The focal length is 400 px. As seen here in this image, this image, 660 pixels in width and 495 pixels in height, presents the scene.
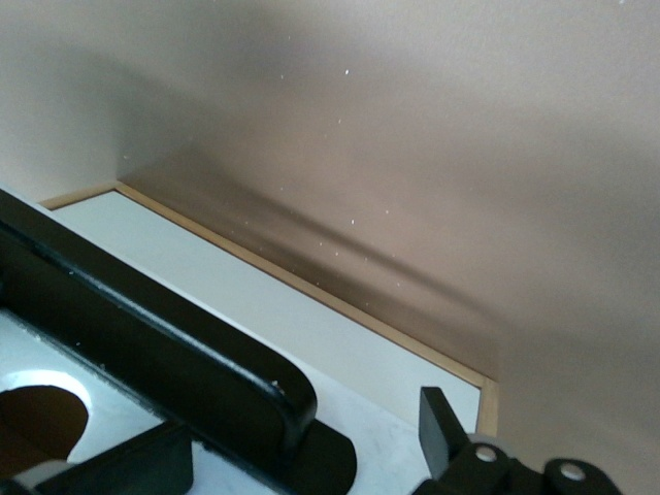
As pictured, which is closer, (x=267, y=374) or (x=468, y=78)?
(x=267, y=374)

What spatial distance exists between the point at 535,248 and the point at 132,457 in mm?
212

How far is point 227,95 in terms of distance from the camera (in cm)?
26.1

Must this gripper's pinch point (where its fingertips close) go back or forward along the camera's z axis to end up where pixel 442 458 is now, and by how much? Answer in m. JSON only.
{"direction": "back", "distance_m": 0.048}

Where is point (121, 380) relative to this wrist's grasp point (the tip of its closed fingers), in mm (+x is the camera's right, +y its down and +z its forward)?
(-78, -5, 2)

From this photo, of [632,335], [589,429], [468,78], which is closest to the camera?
[468,78]

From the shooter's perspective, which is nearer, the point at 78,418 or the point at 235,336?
the point at 235,336

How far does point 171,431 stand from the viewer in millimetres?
138

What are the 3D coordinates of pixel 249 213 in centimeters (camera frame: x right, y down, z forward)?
(-6.1, -2.6, 29.3)

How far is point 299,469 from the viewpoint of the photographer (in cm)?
15.0

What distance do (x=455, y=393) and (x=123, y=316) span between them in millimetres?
194

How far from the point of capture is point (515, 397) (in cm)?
26.9

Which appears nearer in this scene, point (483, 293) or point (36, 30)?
point (483, 293)

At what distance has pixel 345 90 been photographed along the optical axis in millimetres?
228

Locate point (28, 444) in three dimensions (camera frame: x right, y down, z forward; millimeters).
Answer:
(-144, 93, 187)

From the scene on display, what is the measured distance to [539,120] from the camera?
19.7cm

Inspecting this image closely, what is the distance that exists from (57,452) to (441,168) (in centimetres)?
24.1

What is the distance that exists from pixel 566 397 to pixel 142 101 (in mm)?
355

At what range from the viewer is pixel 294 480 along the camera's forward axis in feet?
0.482

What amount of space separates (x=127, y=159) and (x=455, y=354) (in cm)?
29.2

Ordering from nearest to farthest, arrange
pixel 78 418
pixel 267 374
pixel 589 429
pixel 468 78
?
pixel 267 374
pixel 78 418
pixel 468 78
pixel 589 429

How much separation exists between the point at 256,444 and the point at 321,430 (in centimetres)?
2.7

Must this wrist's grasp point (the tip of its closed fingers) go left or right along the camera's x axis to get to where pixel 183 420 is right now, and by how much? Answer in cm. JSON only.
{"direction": "left", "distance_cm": 4.7}

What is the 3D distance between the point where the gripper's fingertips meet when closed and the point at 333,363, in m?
0.080

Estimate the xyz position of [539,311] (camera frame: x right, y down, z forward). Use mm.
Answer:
(124, 38, 237)

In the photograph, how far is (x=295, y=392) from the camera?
129mm

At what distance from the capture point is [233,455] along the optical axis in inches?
6.01
